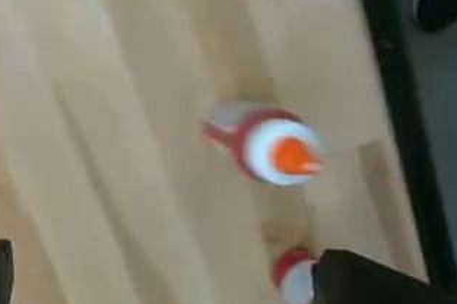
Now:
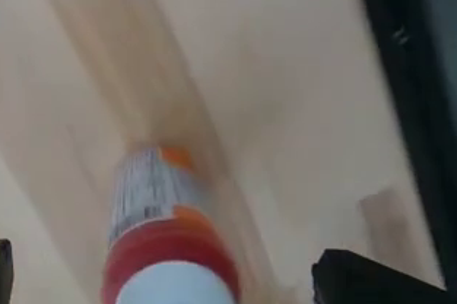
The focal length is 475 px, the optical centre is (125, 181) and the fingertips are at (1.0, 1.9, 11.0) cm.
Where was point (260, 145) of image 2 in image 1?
[302, 104]
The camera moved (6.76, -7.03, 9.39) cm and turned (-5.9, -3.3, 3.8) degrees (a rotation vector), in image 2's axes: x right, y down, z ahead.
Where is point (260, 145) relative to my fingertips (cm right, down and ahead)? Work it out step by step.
In image 1: (302, 104)
Lens distortion: small
Without the rotation = (302, 104) rotated by (5.9, 3.3, -3.8) degrees = (331, 37)
Parallax in y = 37 - 145 = -108 px
Pixels from centre = 37 - 181 = -144 px
Depth = (focal length · move down - pixels from centre · move ahead) / parallax = (475 · (-7.03) - (-144) · 9.39) / (-108) = (-3339.25 - (-1352.16)) / (-108) = -1987.09 / (-108) = 18.4 cm
Right of the camera = (x - centre x) · depth / focal length = (260 - 125) · 18.4 / 475 = 5.2 cm
Down from the camera = (y - centre y) · depth / focal length = (145 - 181) · 18.4 / 475 = -1.4 cm
From the fingertips = (right, down, depth) - fingertips = (5.2, -1.4, 18.4) - (1.0, 1.9, 11.0) = (4.2, -3.3, 7.4) cm
If I closed now, would that point be between the fingertips? no
